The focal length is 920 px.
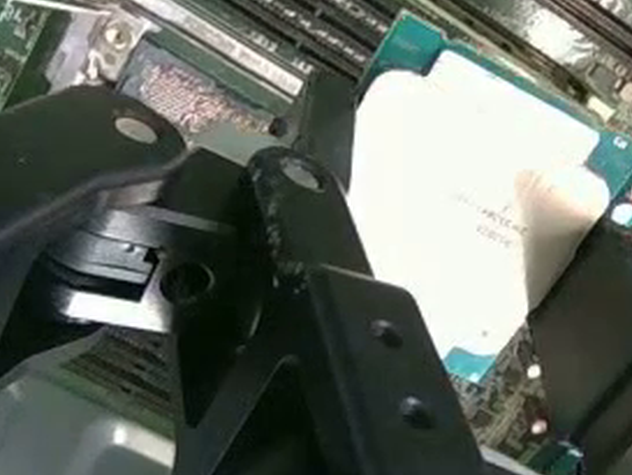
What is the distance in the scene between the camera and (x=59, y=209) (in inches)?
3.59

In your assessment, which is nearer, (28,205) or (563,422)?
(28,205)

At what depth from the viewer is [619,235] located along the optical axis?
142mm

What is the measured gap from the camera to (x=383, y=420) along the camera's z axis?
0.248 feet

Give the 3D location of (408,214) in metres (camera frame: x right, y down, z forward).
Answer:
(0.015, -0.004, 0.145)

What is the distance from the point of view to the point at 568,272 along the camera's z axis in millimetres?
147

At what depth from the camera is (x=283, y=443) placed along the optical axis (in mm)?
81

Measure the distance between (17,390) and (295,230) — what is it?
22.3 cm

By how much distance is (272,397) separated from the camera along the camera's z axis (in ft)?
0.301

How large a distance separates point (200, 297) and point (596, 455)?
5.8cm

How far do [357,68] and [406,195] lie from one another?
119 mm

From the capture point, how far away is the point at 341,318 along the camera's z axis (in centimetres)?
8.6

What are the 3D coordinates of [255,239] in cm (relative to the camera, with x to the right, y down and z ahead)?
(-0.7, 0.0, 10.5)

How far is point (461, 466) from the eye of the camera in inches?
2.94

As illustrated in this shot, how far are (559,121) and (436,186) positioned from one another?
0.070 feet

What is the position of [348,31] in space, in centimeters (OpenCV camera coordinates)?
(0.9, -5.6, 25.1)

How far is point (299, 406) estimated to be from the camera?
89 mm

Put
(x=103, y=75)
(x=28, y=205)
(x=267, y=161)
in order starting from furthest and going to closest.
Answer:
(x=103, y=75), (x=267, y=161), (x=28, y=205)

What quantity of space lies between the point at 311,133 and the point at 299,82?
0.423ft

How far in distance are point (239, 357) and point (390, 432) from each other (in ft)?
0.098

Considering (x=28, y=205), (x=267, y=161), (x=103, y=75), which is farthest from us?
(x=103, y=75)

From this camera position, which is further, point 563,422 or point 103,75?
point 103,75
